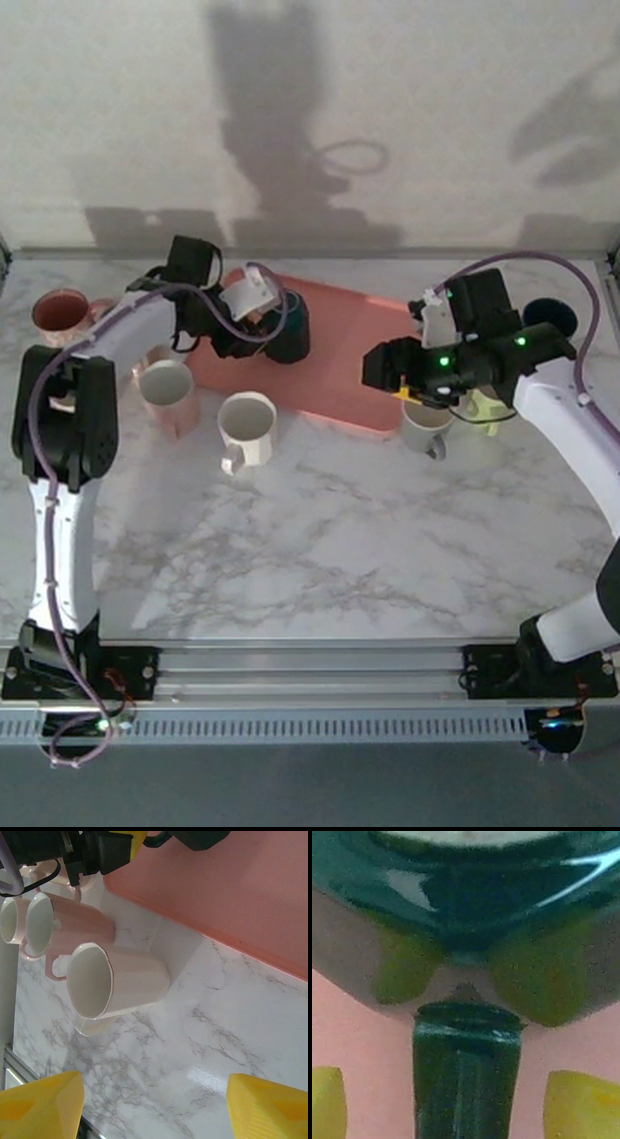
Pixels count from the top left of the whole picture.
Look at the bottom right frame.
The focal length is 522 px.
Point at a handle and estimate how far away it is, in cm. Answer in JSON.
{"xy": [465, 1110], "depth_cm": 7.6}
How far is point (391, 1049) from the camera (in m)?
0.153
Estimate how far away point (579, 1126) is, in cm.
7.3
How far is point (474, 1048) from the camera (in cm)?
6.9
